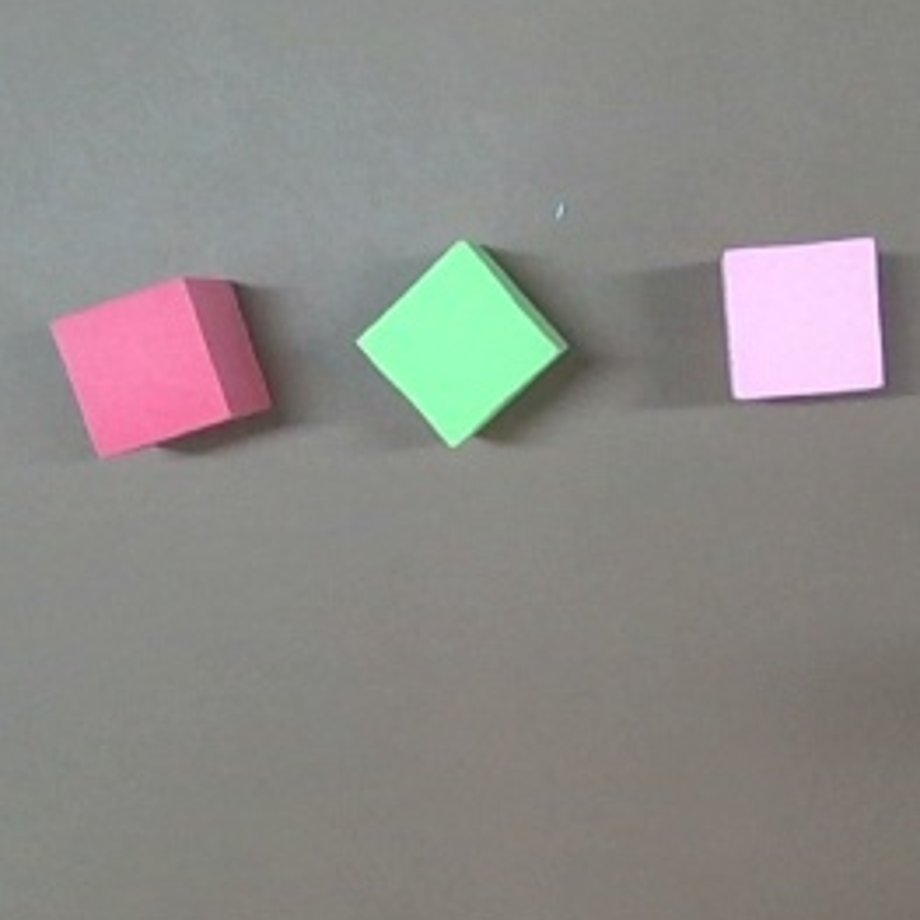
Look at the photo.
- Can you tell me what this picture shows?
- Three colored cubes, one reddish pink, one green and one light pink, sit in a loose row on a plain gray surface.
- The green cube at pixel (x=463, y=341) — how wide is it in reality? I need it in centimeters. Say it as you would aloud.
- seven centimetres
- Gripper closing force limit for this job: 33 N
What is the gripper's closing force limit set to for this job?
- The closing force limit is 33 N.
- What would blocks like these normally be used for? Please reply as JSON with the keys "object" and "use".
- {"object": "block", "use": "stacking, building or sorting in play and learning"}
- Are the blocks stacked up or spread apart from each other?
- They are spread apart, with none stacked on another.
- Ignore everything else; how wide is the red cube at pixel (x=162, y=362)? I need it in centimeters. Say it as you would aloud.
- seven centimetres
